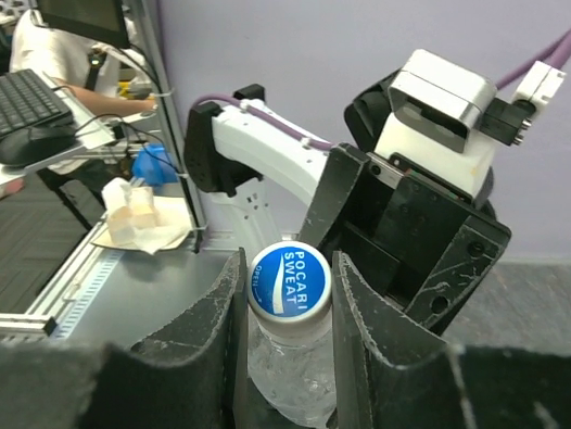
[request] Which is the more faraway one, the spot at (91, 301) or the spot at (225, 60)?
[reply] The spot at (91, 301)
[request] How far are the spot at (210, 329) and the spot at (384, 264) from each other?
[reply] 17.6cm
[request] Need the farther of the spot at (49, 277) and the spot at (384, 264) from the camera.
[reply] The spot at (49, 277)
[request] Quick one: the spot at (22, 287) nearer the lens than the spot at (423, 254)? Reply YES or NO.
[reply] NO
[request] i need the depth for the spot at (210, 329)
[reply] 8.6cm
